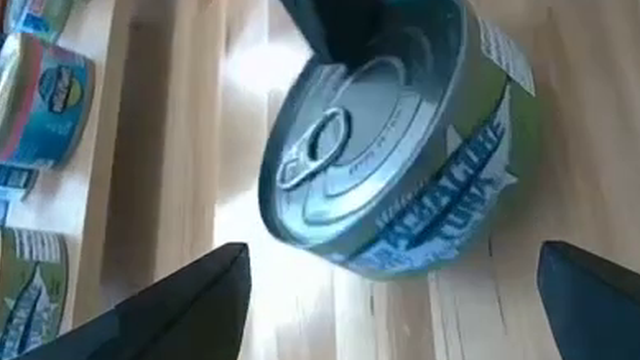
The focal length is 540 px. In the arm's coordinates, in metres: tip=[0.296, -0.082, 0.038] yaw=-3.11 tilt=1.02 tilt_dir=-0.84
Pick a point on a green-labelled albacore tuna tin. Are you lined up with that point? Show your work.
Green-labelled albacore tuna tin: at (402, 147)
Spot straight below the gripper: (528, 293)
Error right in the picture ≈ -0.003 m
Error up in the picture ≈ 0.030 m
Picture right, in the arm's axes = (cos(yaw), sin(yaw)) = (cos(-3.11), sin(-3.11)) = (-1.000, -0.032)
Picture up, in the arm's axes = (-sin(yaw), cos(yaw)) = (0.032, -1.000)
Move = error right × picture right + error up × picture up = -0.003 × (-1.000, -0.032) + 0.030 × (0.032, -1.000) = (0.004, -0.030) m
Target = tip + move = (0.296, -0.082) + (0.004, -0.030) = (0.300, -0.112) m
Length of the move = √(0.004² + (-0.030)²) = 0.030 m
Lined up (within 0.02 m)? 0.030 ≥ 0.02, so no
